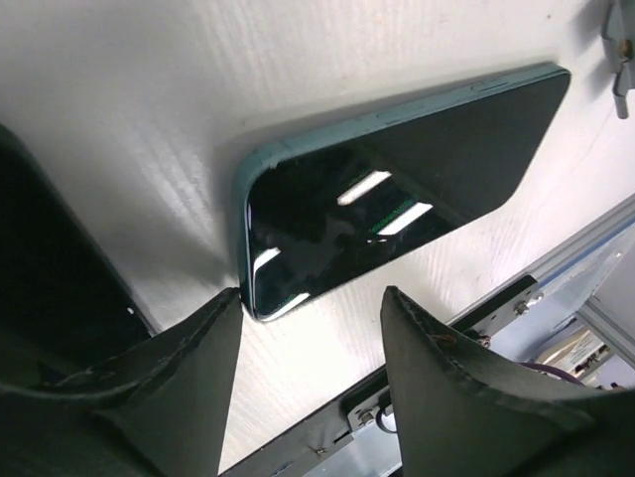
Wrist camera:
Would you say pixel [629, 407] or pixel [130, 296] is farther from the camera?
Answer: pixel [130, 296]
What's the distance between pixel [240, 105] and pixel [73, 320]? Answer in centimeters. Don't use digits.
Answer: eight centimetres
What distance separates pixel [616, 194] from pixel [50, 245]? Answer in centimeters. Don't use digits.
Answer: thirty-nine centimetres
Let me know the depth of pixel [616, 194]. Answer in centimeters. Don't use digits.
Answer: thirty-four centimetres
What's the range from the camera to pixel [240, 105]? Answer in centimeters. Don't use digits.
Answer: eleven centimetres
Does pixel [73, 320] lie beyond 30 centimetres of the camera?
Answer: no
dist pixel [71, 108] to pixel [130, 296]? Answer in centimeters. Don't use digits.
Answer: six centimetres
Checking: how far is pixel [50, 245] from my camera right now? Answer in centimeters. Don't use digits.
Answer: ten centimetres
